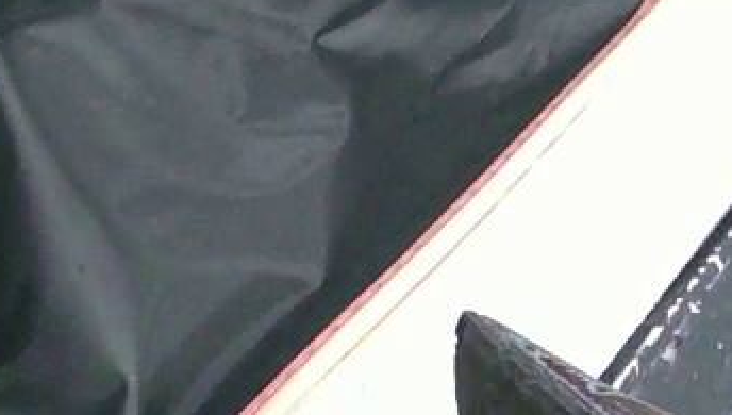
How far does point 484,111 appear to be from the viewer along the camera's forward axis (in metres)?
0.34

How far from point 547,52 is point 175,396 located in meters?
0.19

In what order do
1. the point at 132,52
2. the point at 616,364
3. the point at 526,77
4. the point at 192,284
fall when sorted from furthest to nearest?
the point at 616,364 → the point at 526,77 → the point at 132,52 → the point at 192,284

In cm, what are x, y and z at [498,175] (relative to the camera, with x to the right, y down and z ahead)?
(4.0, -1.0, 29.7)

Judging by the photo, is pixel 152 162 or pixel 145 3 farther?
pixel 145 3

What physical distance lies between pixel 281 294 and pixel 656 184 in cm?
26.6

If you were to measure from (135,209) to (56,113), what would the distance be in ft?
0.14

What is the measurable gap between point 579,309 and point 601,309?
0.01m

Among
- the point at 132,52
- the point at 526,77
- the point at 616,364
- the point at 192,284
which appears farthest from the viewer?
the point at 616,364

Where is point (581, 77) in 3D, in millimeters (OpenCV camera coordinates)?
(72, -45, 331)

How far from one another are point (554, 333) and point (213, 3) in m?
0.22

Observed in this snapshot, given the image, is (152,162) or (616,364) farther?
(616,364)

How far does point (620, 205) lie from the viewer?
0.48 meters

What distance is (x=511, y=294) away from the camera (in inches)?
16.97

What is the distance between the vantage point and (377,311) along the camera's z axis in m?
0.26

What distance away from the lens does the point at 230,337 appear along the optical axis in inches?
11.09

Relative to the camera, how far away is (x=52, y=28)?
31.3 cm

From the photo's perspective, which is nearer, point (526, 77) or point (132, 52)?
point (132, 52)

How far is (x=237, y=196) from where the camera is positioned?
0.32m

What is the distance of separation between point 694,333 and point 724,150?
0.11 meters

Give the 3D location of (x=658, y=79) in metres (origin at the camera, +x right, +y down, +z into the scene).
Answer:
(0.151, -0.067, 0.512)

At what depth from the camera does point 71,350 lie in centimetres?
27.2

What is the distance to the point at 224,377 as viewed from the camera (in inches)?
10.67
